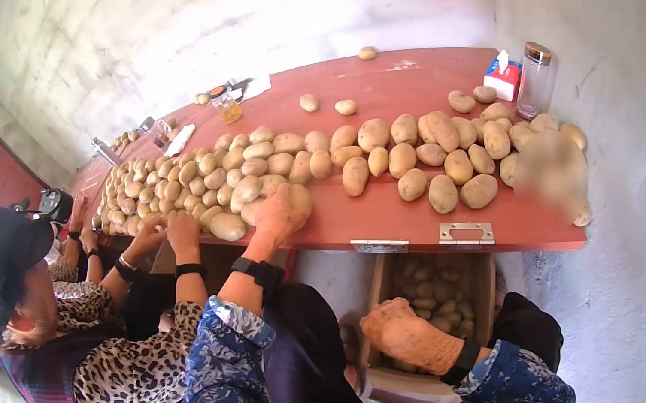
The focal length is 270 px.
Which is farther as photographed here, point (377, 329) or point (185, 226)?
point (185, 226)

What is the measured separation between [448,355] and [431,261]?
1.822 ft

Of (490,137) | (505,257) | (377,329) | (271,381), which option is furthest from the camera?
(505,257)

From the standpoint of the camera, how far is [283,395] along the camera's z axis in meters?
0.349

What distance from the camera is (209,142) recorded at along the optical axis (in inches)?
34.76

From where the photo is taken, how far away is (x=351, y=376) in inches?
22.50

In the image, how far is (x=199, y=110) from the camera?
1055 millimetres

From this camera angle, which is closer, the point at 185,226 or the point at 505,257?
the point at 185,226

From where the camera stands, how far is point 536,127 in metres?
0.377

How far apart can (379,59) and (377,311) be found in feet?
2.726

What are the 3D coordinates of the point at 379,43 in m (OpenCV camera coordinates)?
(0.194, -0.564, 0.802)

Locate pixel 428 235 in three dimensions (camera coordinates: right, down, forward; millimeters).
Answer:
(179, 57, 423)

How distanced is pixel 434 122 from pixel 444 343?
0.396 metres

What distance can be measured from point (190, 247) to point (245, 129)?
503 millimetres

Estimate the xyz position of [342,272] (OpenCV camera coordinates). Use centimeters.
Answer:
(6.4, 23.4, 84.9)

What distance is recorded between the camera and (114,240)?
3.882ft

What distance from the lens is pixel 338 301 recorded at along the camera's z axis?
0.803m

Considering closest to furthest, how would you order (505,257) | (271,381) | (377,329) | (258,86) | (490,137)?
(377,329) → (271,381) → (490,137) → (505,257) → (258,86)

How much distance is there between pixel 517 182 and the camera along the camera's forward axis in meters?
0.387

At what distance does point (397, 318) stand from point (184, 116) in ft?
4.106

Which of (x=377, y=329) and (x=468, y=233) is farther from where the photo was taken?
(x=468, y=233)

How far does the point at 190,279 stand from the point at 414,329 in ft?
1.303

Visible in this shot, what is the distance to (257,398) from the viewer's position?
0.862ft
